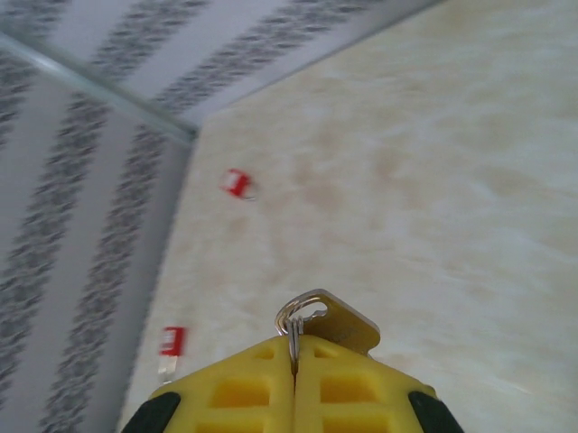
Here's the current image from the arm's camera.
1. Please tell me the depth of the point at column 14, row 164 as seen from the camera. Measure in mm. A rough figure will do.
621
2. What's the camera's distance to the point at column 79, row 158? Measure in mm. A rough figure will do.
697
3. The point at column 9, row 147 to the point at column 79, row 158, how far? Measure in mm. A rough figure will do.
111
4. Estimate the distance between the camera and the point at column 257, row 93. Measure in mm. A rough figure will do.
669
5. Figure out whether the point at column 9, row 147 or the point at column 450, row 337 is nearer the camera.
point at column 450, row 337
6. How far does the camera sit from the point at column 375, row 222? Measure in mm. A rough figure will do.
396
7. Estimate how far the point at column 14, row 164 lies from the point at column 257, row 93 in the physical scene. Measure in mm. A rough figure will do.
451
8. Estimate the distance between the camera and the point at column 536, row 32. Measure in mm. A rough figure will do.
336
